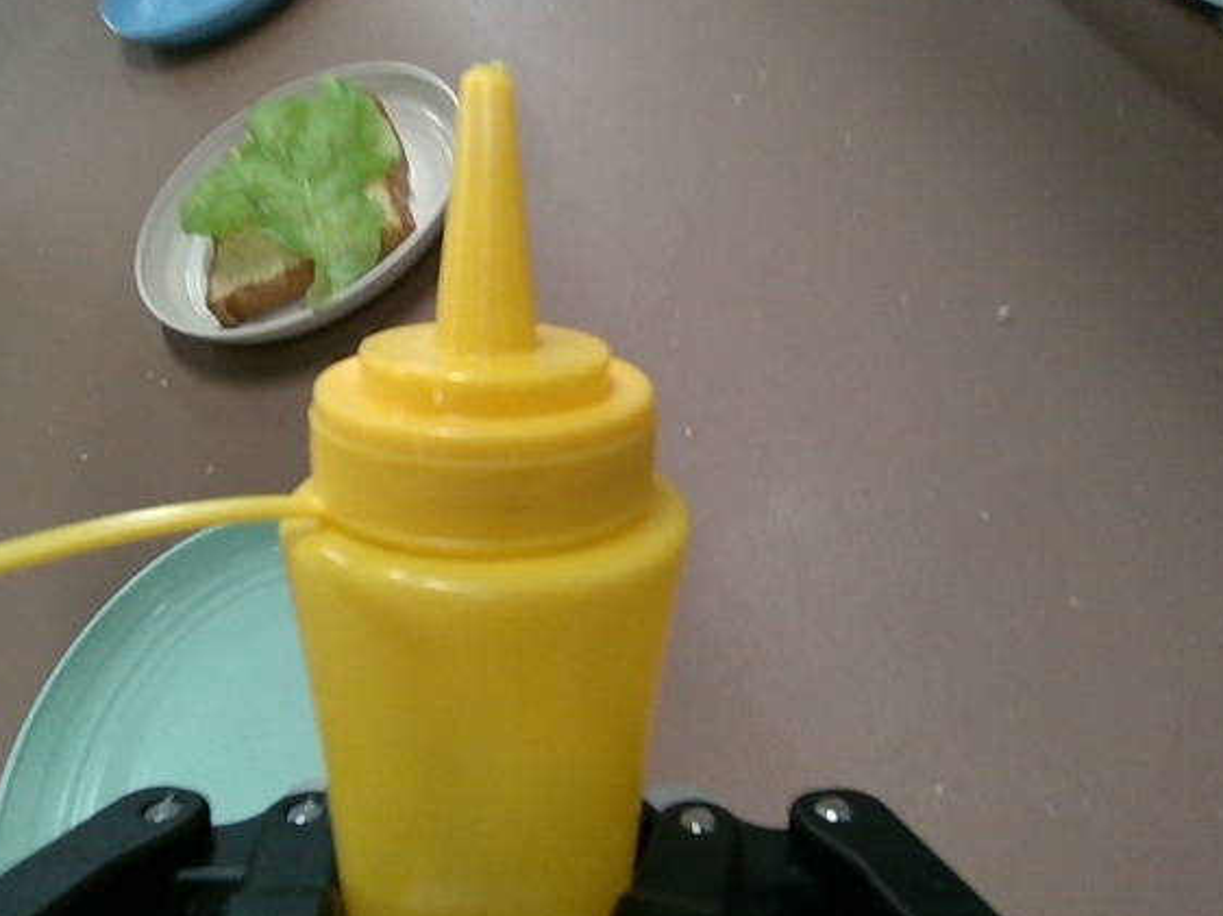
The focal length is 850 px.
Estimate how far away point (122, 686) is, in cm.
33.0
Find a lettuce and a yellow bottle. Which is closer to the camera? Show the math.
Lettuce: pixel (299, 177), depth ≈ 42.7 cm
Yellow bottle: pixel (482, 579), depth ≈ 7.4 cm
Comparison: 7.4 < 42.7
Answer: yellow bottle
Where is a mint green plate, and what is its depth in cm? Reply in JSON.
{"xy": [181, 690], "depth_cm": 32.6}
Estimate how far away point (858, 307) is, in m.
0.333
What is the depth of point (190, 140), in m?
0.564
